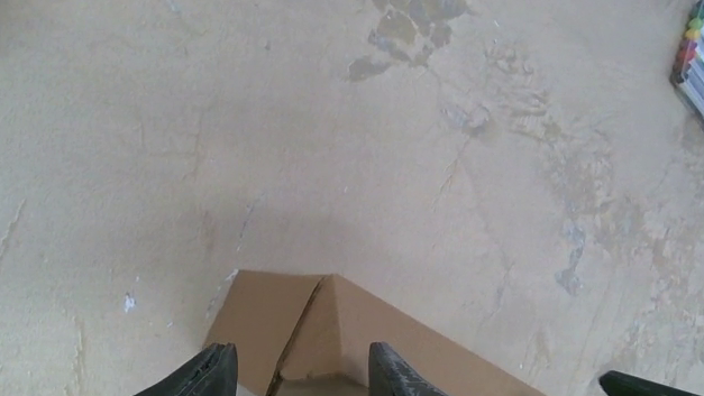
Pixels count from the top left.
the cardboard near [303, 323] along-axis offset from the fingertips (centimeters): 2.6
